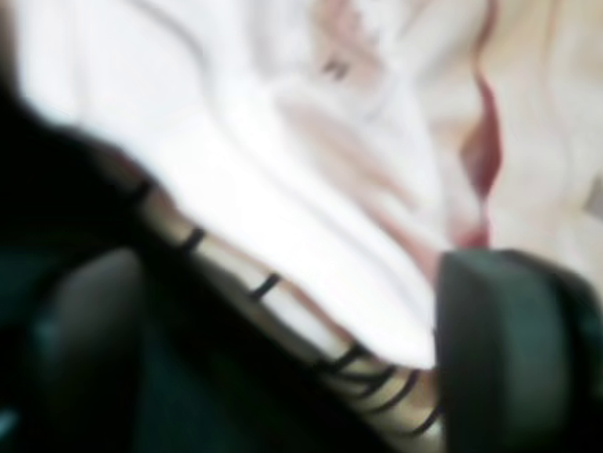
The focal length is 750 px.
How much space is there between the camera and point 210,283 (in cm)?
14.7

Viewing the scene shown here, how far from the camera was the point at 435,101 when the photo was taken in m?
0.176

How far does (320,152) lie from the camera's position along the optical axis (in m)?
0.153

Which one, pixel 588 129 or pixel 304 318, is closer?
pixel 304 318

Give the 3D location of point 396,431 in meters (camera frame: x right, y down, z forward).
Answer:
(0.023, 0.049, 0.175)

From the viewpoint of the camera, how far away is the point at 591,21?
21.8cm

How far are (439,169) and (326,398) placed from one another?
0.060 metres

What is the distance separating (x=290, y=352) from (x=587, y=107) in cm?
11.6

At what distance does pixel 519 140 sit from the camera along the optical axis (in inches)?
7.70

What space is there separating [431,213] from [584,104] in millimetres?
73

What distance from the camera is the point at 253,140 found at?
0.468 ft

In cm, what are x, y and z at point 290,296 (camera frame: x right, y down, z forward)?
(-0.2, 1.4, 14.8)

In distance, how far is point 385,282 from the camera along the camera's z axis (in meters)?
0.157

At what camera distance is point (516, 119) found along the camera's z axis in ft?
0.639

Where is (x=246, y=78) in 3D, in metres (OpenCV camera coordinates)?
(-0.010, -0.026, 0.141)

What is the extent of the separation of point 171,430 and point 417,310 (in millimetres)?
58

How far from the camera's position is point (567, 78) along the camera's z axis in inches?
8.31

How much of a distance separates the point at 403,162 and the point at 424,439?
0.219 feet
